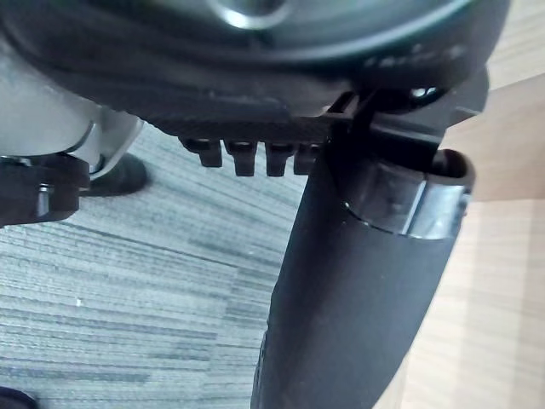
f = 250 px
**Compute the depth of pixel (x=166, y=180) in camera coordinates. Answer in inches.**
roughly 16.6 inches

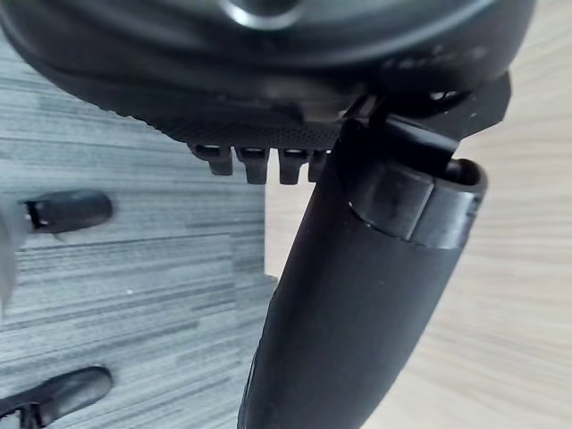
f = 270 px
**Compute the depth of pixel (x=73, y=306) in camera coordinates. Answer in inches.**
roughly 19.5 inches

